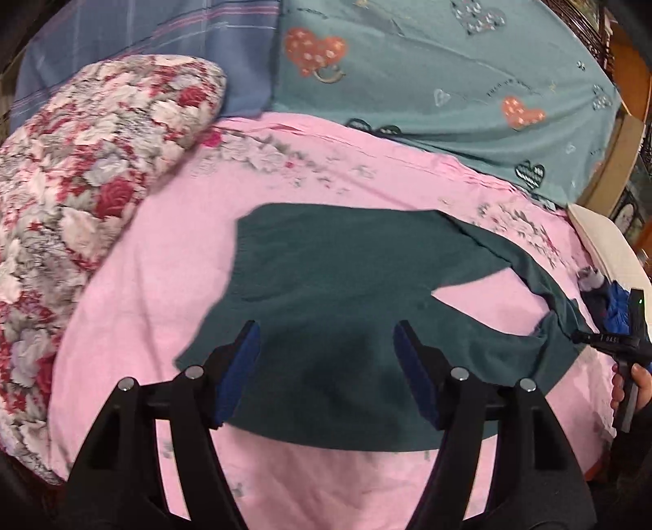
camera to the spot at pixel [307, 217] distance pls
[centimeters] 33.4 cm or so.
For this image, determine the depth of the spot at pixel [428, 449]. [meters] 0.163 m.
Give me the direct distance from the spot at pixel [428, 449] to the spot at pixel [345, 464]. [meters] It comes to 0.077 m.
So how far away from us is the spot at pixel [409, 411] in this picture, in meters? Roughly 0.187 m.
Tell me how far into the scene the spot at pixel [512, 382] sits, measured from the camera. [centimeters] Roughly 21.1 cm.
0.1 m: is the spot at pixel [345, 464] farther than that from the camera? yes
